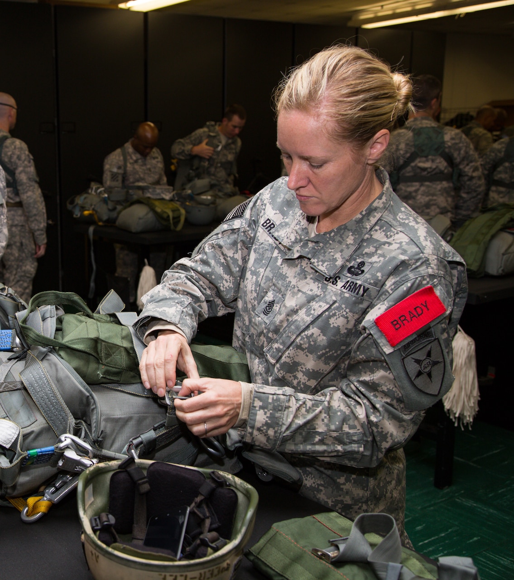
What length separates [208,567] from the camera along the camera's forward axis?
0.71 metres

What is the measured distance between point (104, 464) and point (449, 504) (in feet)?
6.63

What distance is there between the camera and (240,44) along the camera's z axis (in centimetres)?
684

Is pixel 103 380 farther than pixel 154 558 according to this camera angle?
Yes

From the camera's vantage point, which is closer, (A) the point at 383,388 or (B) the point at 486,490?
(A) the point at 383,388

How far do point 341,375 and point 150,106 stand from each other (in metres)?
5.74

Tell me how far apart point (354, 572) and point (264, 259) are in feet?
1.96

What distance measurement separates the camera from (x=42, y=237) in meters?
4.37

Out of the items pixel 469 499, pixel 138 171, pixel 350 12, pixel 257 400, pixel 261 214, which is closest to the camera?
pixel 257 400

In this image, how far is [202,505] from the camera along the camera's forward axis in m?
0.83

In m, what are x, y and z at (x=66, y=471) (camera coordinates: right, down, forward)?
(-0.32, 0.31, 1.01)

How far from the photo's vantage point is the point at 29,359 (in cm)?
106

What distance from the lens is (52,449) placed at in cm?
96

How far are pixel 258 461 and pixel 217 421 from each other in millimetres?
164

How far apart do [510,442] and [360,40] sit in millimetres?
6045

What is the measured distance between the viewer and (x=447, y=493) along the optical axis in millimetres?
2572

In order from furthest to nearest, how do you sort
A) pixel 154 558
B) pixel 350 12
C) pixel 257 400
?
pixel 350 12
pixel 257 400
pixel 154 558

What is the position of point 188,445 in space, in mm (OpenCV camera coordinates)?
(-126, 287, 1103)

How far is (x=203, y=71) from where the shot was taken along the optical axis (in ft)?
21.8

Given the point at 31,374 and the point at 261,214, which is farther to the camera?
the point at 261,214

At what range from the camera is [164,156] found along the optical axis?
21.3ft

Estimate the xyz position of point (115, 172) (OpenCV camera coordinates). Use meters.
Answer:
(-1.25, -1.04, 5.27)

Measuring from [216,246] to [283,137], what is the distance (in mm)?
339
